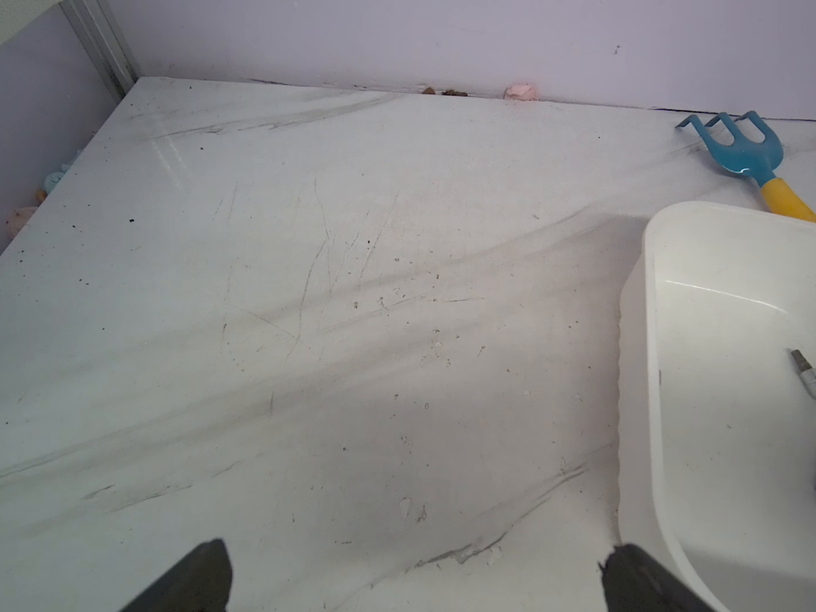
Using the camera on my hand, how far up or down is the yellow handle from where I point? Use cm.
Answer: 3.9 cm up
